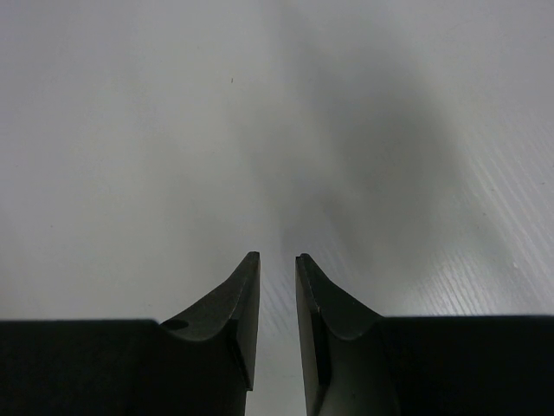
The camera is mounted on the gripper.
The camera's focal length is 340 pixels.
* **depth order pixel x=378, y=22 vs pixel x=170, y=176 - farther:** pixel x=170, y=176
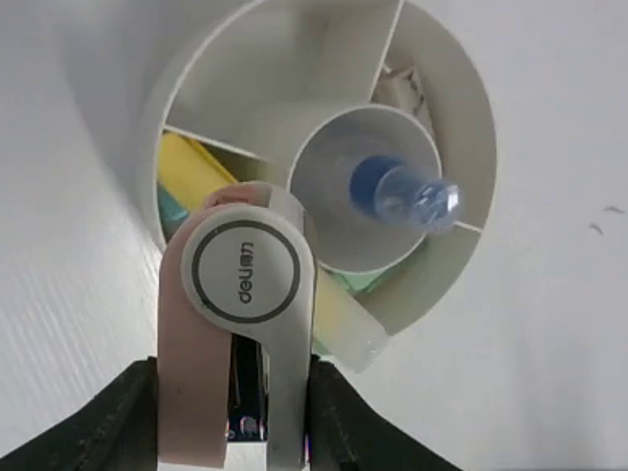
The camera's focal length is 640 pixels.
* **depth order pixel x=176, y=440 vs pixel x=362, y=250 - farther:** pixel x=362, y=250
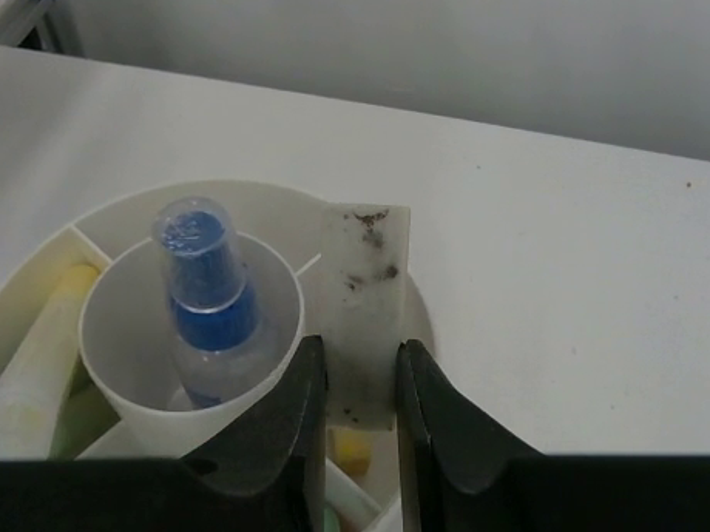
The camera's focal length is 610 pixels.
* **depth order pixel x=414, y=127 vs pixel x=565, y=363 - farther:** pixel x=414, y=127
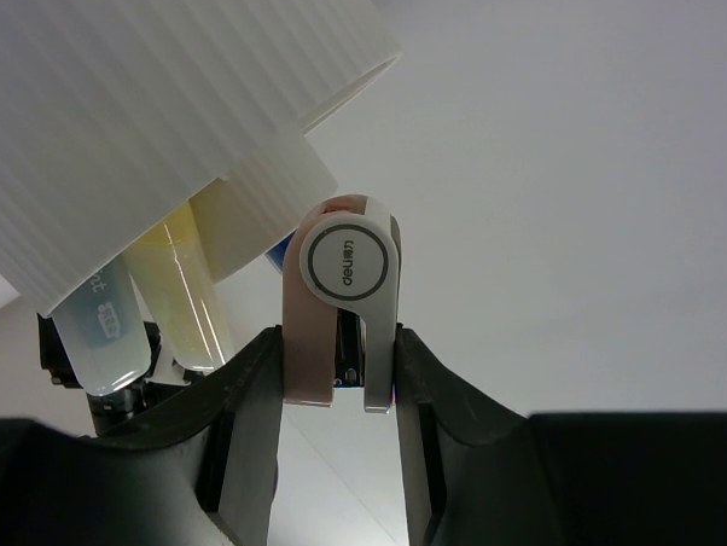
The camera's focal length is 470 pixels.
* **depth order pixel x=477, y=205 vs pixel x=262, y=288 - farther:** pixel x=262, y=288
